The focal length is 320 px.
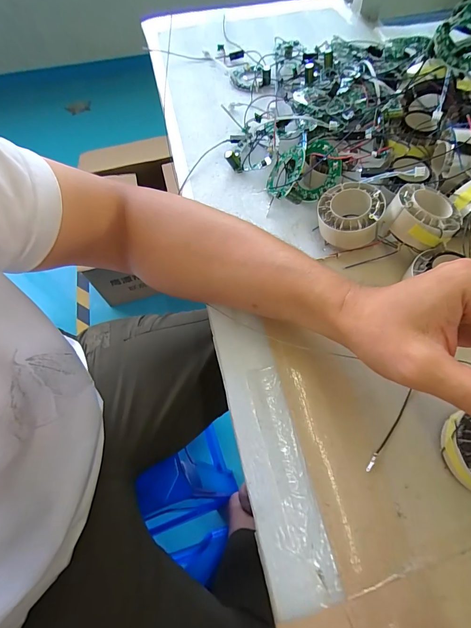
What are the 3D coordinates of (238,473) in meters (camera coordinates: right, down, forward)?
(0.013, 0.473, 0.978)

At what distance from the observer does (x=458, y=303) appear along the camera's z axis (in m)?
0.17

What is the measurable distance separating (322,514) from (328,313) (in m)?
0.15

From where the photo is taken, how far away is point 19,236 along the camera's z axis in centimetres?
25.6

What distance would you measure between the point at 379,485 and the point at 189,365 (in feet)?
0.96

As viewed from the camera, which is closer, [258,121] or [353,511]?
[353,511]

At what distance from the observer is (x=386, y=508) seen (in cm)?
23.8

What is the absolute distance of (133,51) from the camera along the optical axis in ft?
4.57

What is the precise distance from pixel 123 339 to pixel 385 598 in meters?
0.42

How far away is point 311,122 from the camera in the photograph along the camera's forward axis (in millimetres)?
384

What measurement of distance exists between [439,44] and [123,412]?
0.57 meters

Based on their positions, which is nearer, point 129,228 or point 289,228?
point 129,228

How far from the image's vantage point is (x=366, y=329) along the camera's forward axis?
0.640 ft

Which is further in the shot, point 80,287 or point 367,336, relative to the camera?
point 80,287

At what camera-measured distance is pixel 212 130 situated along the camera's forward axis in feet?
1.47

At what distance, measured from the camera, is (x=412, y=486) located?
0.24 meters

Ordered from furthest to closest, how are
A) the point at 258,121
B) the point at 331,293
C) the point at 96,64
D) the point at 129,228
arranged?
the point at 96,64 → the point at 258,121 → the point at 129,228 → the point at 331,293

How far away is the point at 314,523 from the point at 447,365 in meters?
0.16

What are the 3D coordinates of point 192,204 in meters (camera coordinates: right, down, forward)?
(-0.039, -0.102, 0.300)

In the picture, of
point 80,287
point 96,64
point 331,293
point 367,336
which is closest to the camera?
point 367,336

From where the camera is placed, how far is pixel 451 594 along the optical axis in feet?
0.70

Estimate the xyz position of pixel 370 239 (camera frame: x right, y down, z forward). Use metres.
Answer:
(0.140, -0.078, 0.321)

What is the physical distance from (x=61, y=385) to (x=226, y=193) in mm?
285
